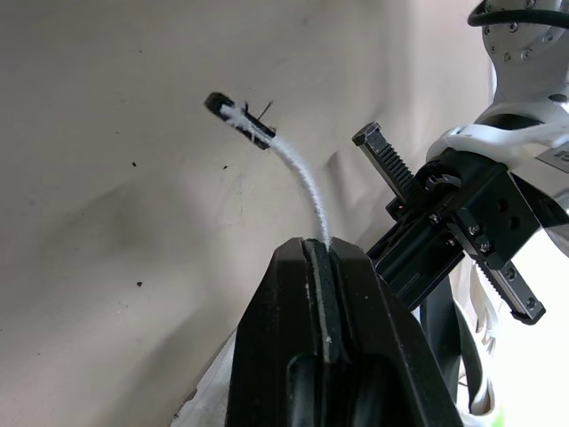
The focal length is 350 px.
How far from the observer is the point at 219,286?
137mm

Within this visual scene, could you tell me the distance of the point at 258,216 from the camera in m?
0.148

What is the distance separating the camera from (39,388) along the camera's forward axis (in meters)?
0.094

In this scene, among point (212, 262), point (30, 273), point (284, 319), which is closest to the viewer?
point (284, 319)

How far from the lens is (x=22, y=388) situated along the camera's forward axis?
9.1cm

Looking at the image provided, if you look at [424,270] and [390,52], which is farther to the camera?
[390,52]

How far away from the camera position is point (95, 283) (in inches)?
4.06

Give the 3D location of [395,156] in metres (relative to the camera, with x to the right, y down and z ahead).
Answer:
(0.053, -0.029, 0.169)

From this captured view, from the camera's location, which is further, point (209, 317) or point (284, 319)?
point (209, 317)

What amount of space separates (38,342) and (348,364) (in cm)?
8.4

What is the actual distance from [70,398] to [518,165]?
18.2 cm

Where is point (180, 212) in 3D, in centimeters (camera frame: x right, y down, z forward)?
(-3.6, -0.1, 12.1)

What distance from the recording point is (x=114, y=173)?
4.10 inches

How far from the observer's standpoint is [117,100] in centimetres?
10.3

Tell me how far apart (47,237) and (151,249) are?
0.098 ft

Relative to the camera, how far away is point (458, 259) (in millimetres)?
161

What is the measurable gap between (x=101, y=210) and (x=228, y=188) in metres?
0.046

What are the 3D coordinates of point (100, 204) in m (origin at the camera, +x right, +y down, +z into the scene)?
(-0.054, -0.003, 0.102)

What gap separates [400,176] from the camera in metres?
0.169

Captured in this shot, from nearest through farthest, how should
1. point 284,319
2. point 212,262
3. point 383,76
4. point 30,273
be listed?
point 284,319 < point 30,273 < point 212,262 < point 383,76

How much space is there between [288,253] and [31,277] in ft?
0.223

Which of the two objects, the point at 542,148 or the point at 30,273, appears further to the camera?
the point at 542,148

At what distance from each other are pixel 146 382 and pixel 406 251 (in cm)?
11.1
